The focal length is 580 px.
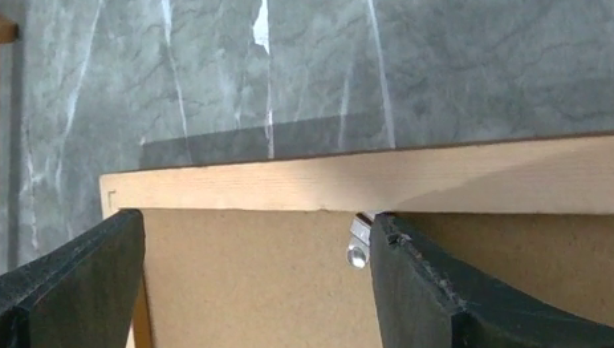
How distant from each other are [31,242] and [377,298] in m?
0.30

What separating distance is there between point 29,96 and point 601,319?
32.9 centimetres

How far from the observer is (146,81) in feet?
0.82

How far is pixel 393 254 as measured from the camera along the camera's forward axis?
4.83 inches

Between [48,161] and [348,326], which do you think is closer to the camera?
[348,326]

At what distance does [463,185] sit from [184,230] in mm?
125

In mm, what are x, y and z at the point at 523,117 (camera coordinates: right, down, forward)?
(51, -13, 137)

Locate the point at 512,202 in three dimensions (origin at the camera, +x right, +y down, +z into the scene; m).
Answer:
(0.043, 0.006, 0.122)

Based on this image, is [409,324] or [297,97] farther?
[297,97]

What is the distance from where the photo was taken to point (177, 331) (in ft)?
0.77

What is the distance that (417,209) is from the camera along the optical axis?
0.14 meters

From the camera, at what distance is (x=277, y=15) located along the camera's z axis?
18.9cm

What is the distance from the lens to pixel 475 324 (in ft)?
0.25

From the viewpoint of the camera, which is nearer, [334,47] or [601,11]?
[601,11]

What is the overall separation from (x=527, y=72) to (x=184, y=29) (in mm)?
138

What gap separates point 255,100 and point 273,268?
0.06 meters

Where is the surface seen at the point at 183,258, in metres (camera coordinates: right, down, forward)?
(-0.049, 0.033, 0.225)

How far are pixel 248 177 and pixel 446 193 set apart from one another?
68 millimetres

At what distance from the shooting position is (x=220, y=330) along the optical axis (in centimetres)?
21.5

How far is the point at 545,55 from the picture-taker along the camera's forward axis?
0.13 m

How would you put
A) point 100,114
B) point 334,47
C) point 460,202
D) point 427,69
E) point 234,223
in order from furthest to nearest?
point 100,114
point 234,223
point 334,47
point 427,69
point 460,202

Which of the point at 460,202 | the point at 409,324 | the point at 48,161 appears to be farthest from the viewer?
the point at 48,161

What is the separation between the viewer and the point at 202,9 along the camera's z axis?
0.22m
